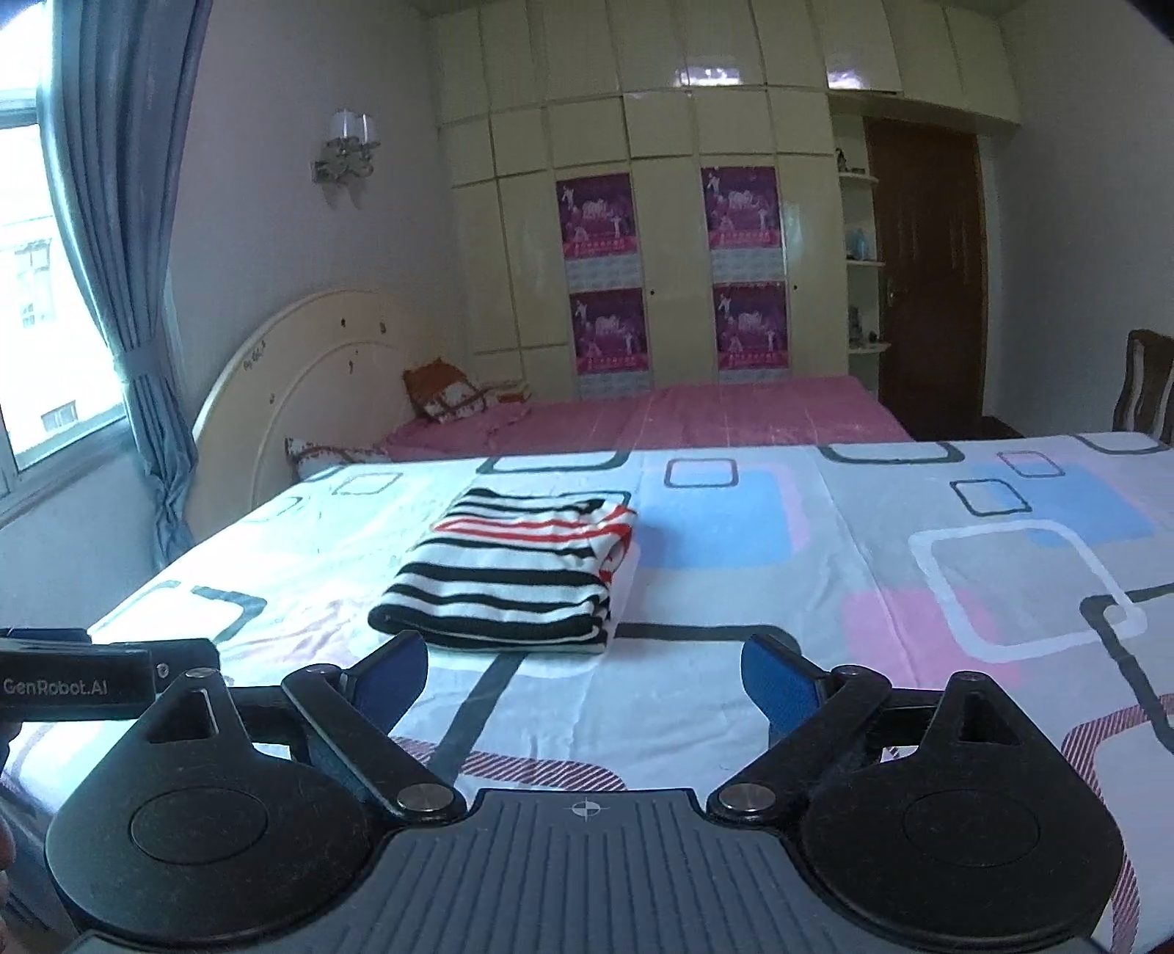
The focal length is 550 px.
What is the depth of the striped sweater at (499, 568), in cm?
51.6
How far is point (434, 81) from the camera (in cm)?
219.7
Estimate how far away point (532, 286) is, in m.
2.71
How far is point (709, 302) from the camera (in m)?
2.63
